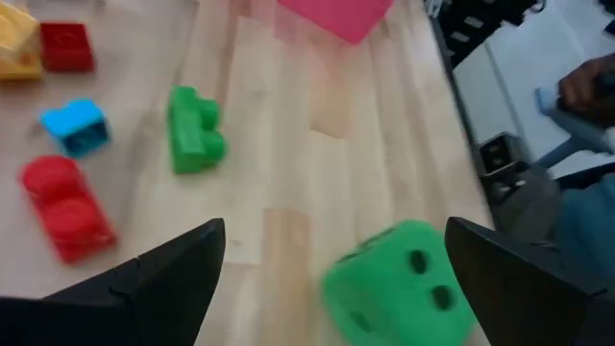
How far vertically does the yellow brick at (24, 68) sit from the gripper's forward line, in the gripper's own frame? I need it in centimetres. Round it.
Answer: 5 centimeters up
Robot, how far up or down in your own frame do you need to shift to line up with the small blue brick at (73, 123)? I need it in centimetres. Round it.
Answer: 2 centimeters up
What would it take, sideways and vertically, for the arm to point at the red two-stud brick at (64, 42)? I need it in centimetres. Round it.
Answer: 20 centimeters to the left, then 7 centimeters up
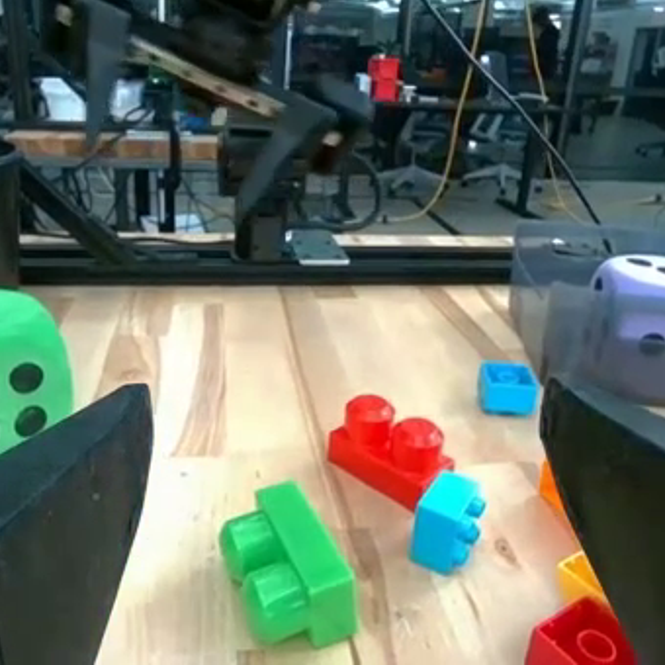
How far vertically does the blue brick at (450, 505) sit from the gripper's forward line, in the gripper's own frame? I need it in centimetres. Round it.
Answer: 13 centimeters down
